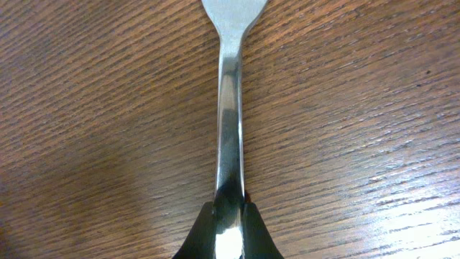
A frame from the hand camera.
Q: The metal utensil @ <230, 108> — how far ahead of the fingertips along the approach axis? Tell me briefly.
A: Roughly 1.0 centimeters.
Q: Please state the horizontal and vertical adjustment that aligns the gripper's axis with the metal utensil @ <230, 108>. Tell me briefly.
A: Move 0.1 centimeters right and 4.2 centimeters up.
